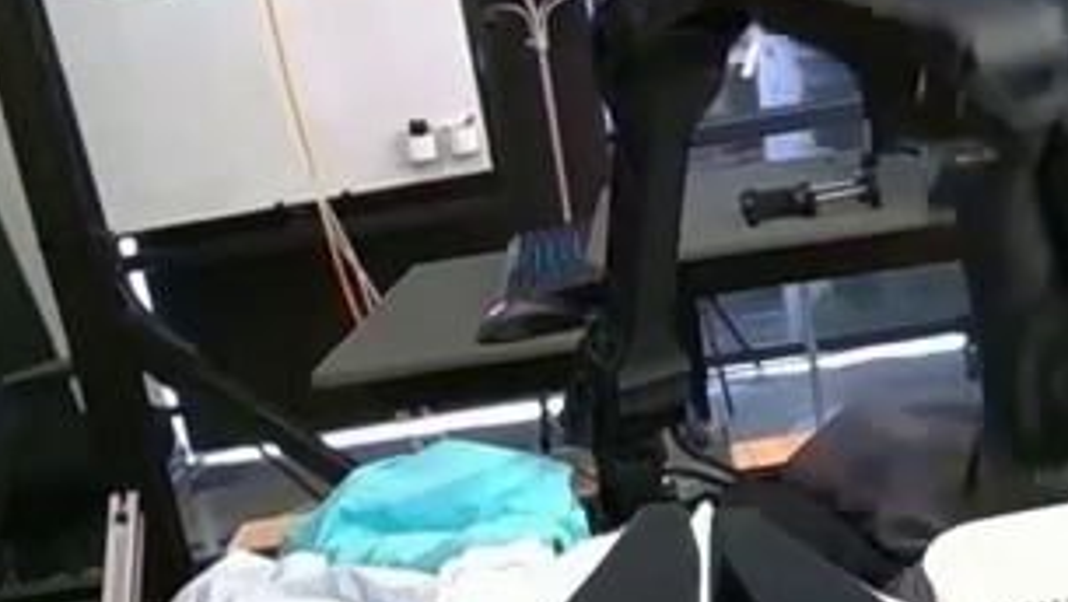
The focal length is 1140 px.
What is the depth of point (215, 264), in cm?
350.6
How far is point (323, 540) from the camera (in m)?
0.773
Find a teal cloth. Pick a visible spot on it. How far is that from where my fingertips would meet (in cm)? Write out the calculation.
Where the fingertips would meet: at (715, 554), depth ~ 10.9 cm
Teal cloth: at (446, 498), depth ~ 78.9 cm
Forward = object depth - fingertip depth = 78.9 - 10.9 = 68.0 cm
Right of the fingertips ~ -12.1 cm
Down from the fingertips ~ 7.8 cm
Straight-line distance = sqrt(forward**2 + right**2 + down**2) = sqrt(68.0**2 + (-12.1)**2 + 7.8**2) = 69.5 cm
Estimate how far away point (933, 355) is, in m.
3.558
